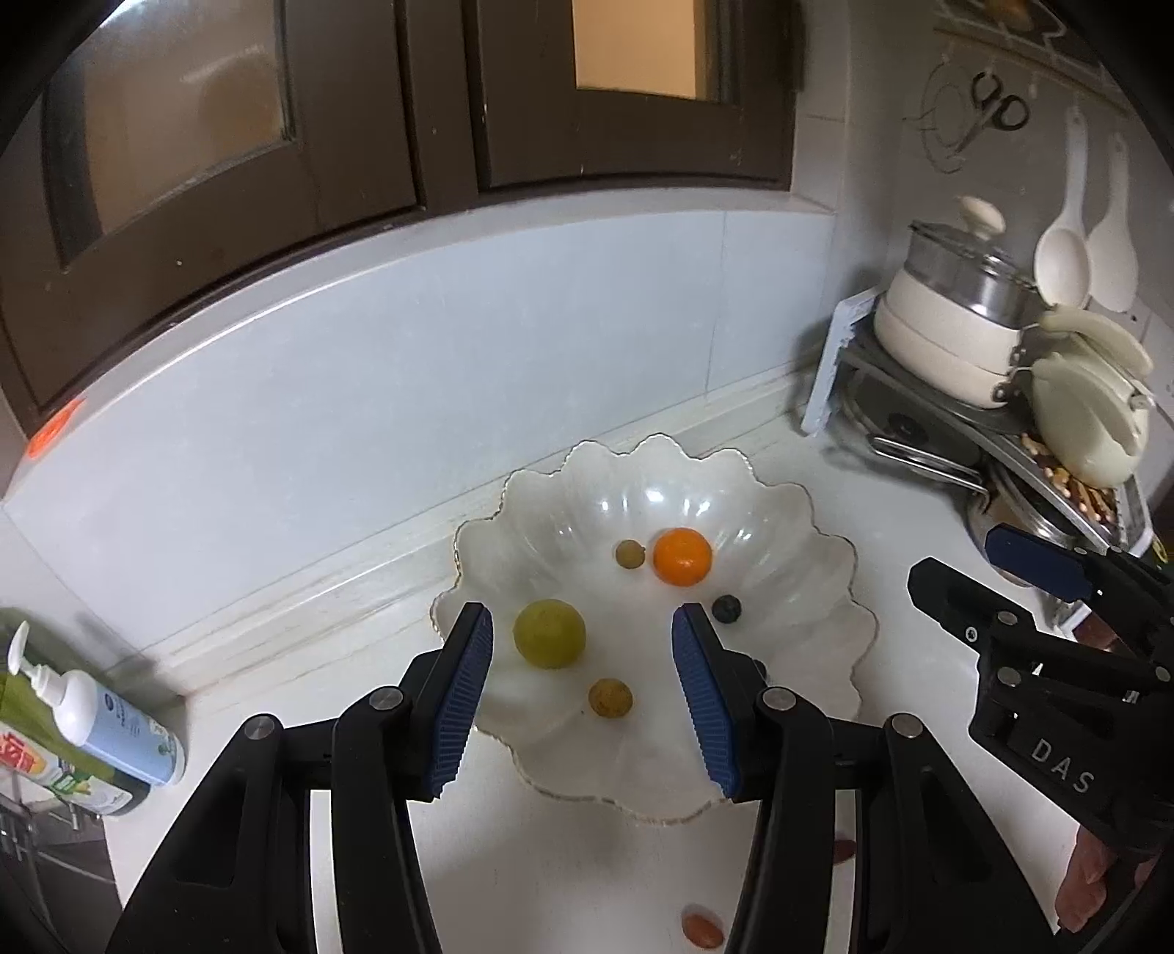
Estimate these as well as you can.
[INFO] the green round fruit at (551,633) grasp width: 46 mm
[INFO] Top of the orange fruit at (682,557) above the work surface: 44 mm
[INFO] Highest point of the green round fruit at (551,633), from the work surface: 51 mm
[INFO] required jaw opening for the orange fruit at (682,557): 44 mm
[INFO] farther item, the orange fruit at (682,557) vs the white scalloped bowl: The orange fruit
